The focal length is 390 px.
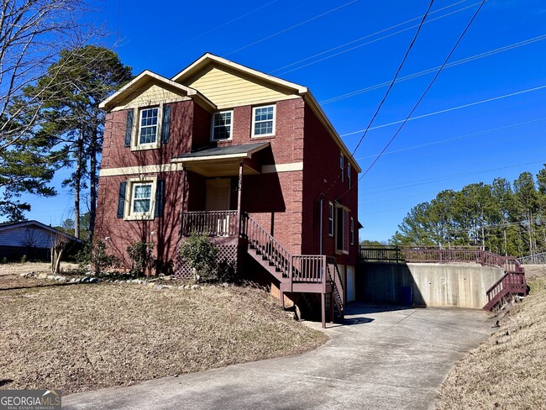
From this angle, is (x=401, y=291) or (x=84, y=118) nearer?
(x=84, y=118)

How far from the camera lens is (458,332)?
13148mm

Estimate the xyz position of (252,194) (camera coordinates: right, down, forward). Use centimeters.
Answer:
(-81, -42, 1553)

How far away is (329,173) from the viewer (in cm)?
1883

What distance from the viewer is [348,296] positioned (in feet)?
72.4

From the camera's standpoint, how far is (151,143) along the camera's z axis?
1647 centimetres

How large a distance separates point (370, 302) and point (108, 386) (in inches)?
736

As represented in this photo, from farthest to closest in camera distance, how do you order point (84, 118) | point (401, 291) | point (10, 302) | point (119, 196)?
point (401, 291)
point (119, 196)
point (84, 118)
point (10, 302)

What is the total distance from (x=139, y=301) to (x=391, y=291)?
17132 mm

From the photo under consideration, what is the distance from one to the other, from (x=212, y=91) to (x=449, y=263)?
16.7 metres

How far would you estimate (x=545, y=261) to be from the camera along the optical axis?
1478 inches

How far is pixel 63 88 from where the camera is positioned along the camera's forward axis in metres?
13.1

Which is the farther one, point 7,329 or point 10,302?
point 10,302

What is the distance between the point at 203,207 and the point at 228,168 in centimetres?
211

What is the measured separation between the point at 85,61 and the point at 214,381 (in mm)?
12269

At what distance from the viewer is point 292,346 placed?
9.59 m

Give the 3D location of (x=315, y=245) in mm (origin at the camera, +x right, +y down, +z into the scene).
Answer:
(1746, 1677, 16156)

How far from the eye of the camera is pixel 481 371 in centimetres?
661

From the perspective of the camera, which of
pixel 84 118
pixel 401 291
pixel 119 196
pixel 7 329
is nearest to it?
pixel 7 329

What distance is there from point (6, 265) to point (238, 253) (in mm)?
14187

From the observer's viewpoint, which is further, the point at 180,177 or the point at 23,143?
the point at 23,143

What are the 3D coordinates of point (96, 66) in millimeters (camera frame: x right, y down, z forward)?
(-6238, -4875, 13844)

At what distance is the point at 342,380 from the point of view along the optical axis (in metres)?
7.04
